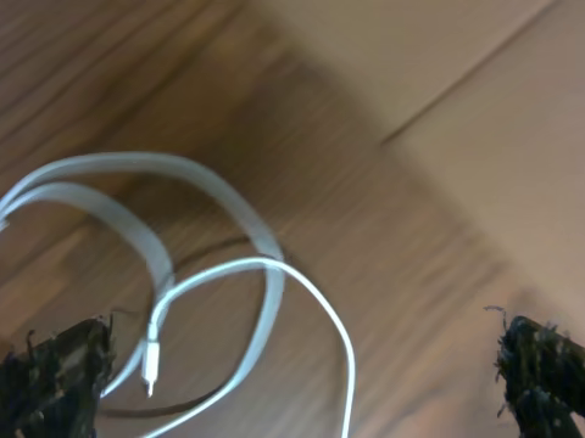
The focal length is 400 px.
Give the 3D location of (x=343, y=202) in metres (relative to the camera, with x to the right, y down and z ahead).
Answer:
(0.030, -0.010, 0.231)

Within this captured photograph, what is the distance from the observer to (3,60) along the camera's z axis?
0.679ft

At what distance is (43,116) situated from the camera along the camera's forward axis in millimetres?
205

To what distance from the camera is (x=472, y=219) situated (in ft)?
0.785

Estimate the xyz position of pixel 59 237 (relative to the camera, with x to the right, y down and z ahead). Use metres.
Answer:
(-0.114, 0.009, 0.195)

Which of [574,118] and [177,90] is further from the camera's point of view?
[574,118]

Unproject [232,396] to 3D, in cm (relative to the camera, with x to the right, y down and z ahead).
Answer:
(-3.0, 8.8, 19.6)

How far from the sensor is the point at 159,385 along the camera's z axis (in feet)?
0.625

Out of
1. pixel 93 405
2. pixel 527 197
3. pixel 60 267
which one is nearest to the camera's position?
pixel 93 405

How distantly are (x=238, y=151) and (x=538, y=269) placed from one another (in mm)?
197

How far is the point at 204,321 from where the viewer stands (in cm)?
20.1

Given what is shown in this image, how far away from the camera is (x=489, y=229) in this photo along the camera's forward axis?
0.240m

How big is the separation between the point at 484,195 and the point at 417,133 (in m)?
0.057

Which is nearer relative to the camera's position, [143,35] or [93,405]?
[93,405]

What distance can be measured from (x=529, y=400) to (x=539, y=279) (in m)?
0.191

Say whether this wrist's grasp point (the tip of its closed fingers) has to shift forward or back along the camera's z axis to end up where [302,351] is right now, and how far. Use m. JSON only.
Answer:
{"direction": "forward", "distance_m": 0.114}

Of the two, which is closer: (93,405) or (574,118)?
(93,405)

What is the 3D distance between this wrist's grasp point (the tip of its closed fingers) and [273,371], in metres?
0.117

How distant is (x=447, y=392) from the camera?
0.724 ft

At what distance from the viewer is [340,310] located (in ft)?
0.710

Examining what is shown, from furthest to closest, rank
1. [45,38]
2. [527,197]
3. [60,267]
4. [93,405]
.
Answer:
[527,197], [45,38], [60,267], [93,405]

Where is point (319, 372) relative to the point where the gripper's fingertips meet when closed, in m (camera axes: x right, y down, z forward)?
(0.013, 0.047, 0.113)

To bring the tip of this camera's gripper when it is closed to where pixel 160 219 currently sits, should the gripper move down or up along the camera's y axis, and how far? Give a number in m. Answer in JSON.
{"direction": "up", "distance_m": 0.034}

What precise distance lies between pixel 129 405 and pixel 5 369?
130mm

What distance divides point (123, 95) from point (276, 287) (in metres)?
0.133

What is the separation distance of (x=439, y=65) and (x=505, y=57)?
5.2cm

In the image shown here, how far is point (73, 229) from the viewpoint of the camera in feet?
0.646
